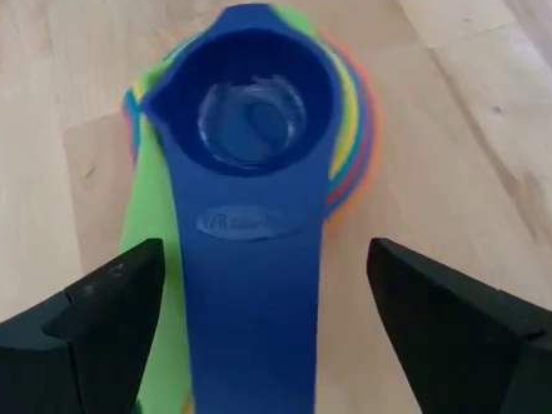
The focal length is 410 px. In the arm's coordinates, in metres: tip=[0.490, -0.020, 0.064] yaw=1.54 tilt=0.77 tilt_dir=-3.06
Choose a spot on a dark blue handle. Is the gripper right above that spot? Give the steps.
Dark blue handle: pixel (247, 290)
Spot straight below the gripper: (268, 263)
Offset right in the image ≈ -0.006 m
Offset up in the image ≈ -0.007 m
Image right, in the arm's axes = (cos(yaw), sin(yaw)) = (cos(1.54), sin(1.54)) = (0.031, 1.000)
Image up, in the arm's axes = (-sin(yaw), cos(yaw)) = (-1.000, 0.031)
Move = offset right × image right + offset up × image up = -0.006 × (0.031, 1.000) + (-0.007) × (-1.000, 0.031) = (0.007, -0.006) m
Goal = tip + move = (0.490, -0.020) + (0.007, -0.006) = (0.497, -0.026) m
Length of the move = √(0.007² + (-0.006)²) = 0.009 m
Lined up (within 0.02 m)? 0.009 < 0.02, so yes
